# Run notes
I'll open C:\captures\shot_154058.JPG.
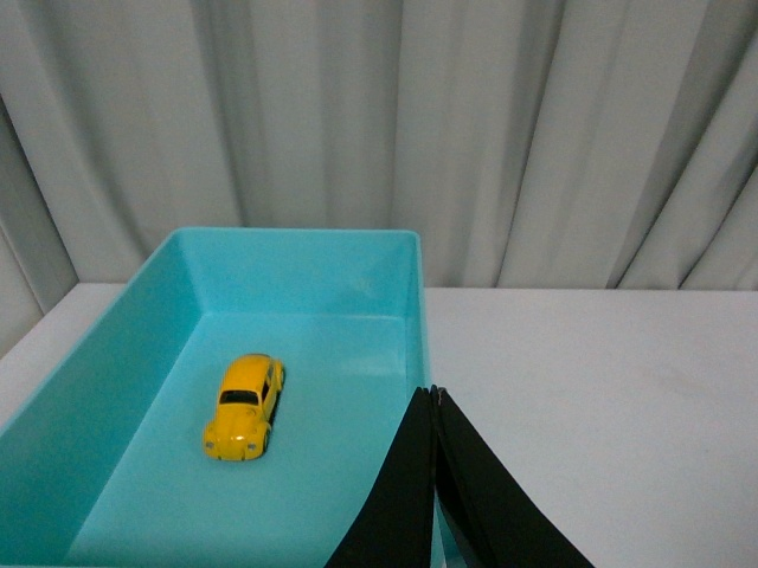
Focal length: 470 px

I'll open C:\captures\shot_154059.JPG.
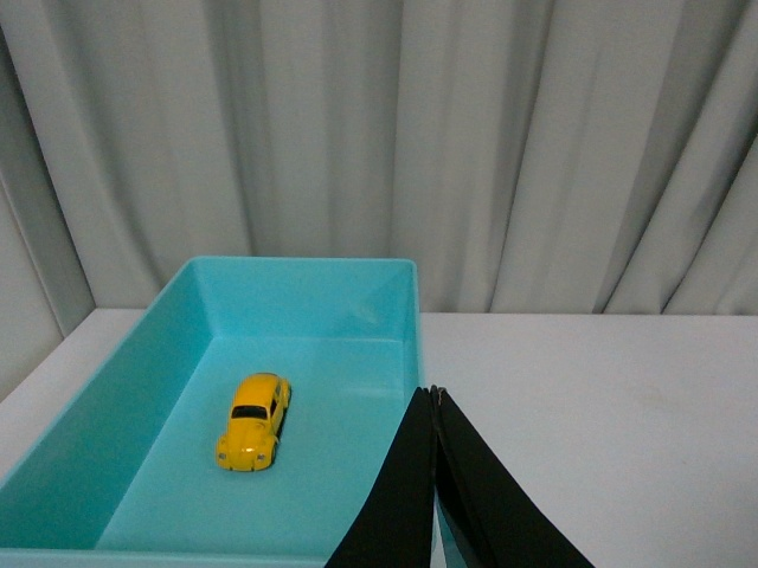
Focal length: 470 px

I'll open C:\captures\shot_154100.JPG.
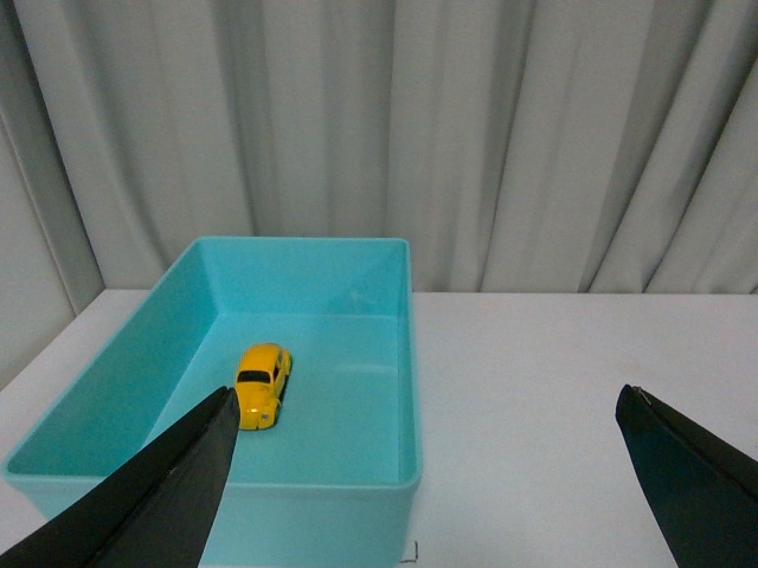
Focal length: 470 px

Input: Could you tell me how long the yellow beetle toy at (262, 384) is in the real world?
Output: 7.9cm
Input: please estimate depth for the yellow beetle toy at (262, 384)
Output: 40.2cm
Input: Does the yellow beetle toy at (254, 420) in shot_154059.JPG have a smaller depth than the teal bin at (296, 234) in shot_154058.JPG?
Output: yes
